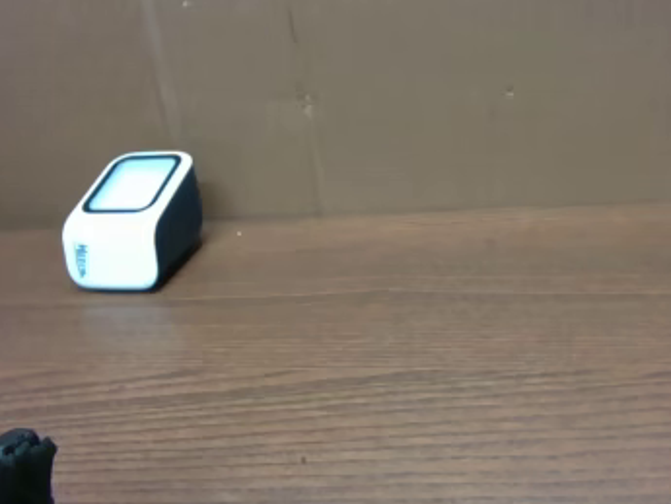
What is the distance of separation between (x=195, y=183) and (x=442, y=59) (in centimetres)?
25.9

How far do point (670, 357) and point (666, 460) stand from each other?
0.298 ft

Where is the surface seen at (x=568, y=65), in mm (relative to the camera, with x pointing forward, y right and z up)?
(550, 211, 169)

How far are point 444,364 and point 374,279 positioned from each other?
13.2cm

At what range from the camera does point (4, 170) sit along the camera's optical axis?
0.72m

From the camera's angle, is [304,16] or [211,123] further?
[211,123]

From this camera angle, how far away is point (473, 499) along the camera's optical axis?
31.3cm

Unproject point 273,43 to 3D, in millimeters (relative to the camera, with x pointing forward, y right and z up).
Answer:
(594, -58, 196)

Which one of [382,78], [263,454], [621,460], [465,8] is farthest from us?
[382,78]

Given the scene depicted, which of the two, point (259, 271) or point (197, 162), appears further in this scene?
point (197, 162)

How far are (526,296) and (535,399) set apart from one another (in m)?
0.12

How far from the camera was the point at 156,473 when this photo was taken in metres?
0.36

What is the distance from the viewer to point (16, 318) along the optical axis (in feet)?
1.80

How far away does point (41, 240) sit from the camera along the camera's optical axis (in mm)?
704

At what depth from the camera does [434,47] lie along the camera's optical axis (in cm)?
56.7

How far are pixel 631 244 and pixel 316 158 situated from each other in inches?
12.12

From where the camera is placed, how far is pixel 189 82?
0.63 m

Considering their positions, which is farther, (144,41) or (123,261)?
(144,41)

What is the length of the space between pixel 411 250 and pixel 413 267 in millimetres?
34

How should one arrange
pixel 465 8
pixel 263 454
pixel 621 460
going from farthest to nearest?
pixel 465 8 > pixel 263 454 > pixel 621 460

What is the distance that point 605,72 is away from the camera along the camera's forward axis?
1.794ft

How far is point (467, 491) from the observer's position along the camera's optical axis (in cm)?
31.8

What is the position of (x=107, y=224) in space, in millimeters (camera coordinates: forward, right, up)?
(546, -191, 23)
